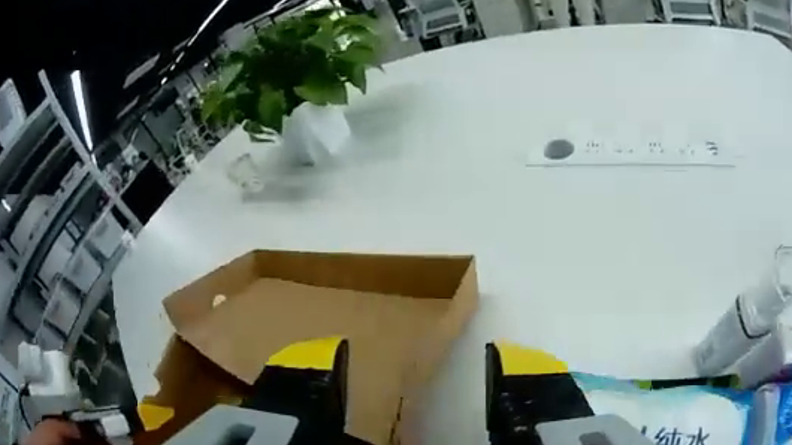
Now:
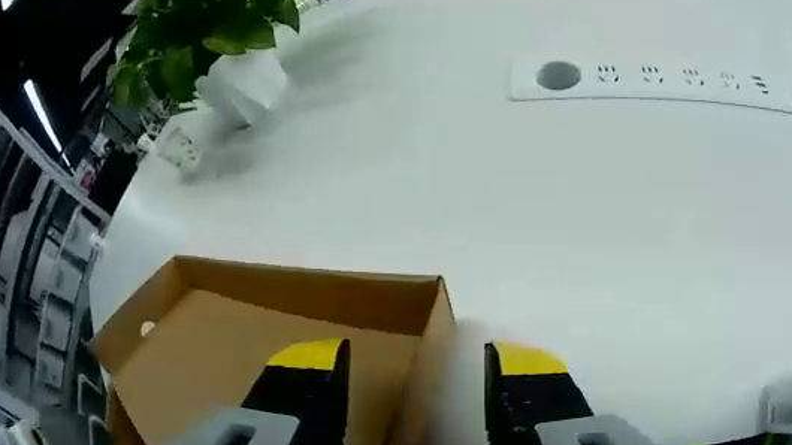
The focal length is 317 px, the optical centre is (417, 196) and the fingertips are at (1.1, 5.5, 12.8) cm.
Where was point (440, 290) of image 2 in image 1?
[472, 260]
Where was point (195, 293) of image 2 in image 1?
[261, 280]
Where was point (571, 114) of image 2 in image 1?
[569, 178]
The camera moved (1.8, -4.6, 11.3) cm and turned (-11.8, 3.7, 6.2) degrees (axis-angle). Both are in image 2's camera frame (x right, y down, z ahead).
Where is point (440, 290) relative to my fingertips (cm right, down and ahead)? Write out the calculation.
Same point in image 1: (472, 260)
Lens distortion: small
Corrected for the turn = (472, 260) rotated by (11.8, -3.7, -6.2) degrees = (453, 189)
Disparity in y = 189 - 290 = -101 px
Pixels from centre = 189 - 196 = -7 px
Depth = (focal length × move down - pixels from centre × move ahead) / disparity = (317 × (-4.6) - (-7) × 11.3) / (-101) = (-1458.2 - (-79.1)) / (-101) = -1379.1 / (-101) = 13.7 cm
Right of the camera = (x - centre x) × depth / focal length = (440 - 417) × 13.7 / 317 = 1.0 cm
Down from the camera = (y - centre y) × depth / focal length = (290 - 196) × 13.7 / 317 = 4.1 cm
Offset = (right, down, depth) - fingertips = (1.0, 4.1, 13.7) - (1.1, 5.5, 12.8) = (-0.1, -1.4, 0.9) cm
If I closed now, would that point be between the fingertips? maybe
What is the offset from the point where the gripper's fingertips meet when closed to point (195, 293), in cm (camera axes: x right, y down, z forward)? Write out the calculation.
Same point in image 1: (261, 280)
Lens distortion: too large to triangulate
Estimated depth ≈ 25.1 cm
Right of the camera ≈ -22.4 cm
Down from the camera ≈ 9.8 cm
Offset = (right, down, depth) - fingertips = (-22.4, 9.8, 25.1) - (1.1, 5.5, 12.8) = (-23.5, 4.3, 12.3) cm
If I closed now, would that point be between the fingertips? no
